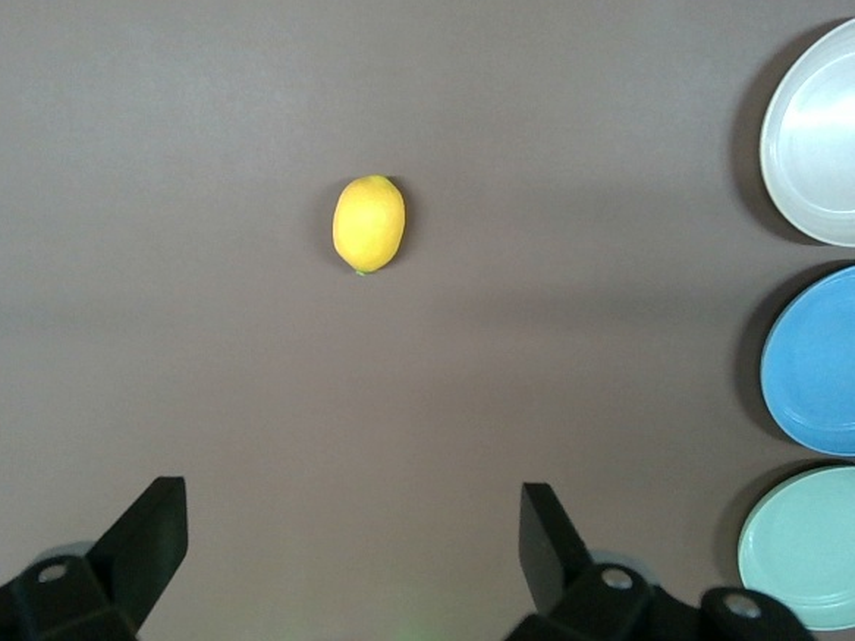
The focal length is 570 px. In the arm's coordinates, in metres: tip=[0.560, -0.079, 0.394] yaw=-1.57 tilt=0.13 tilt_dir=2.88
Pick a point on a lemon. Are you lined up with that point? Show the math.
Lemon: pixel (371, 207)
Where the gripper would land: (393, 271)
Offset right in the image ≈ -0.016 m
Offset up in the image ≈ 0.065 m
Image right, in the arm's axes = (cos(yaw), sin(yaw)) = (cos(-1.57), sin(-1.57)) = (0.001, -1.000)
Image up, in the arm's axes = (-sin(yaw), cos(yaw)) = (1.000, 0.001)
Move = offset right · image right + offset up · image up = -0.016 · (0.001, -1.000) + 0.065 · (1.000, 0.001) = (0.065, 0.016) m
Goal = tip + move = (0.560, -0.079) + (0.065, 0.016) = (0.625, -0.063) m
Length of the move = √(0.065² + 0.016²) = 0.067 m
Lined up (within 0.02 m)? 0.067 ≥ 0.02, so no
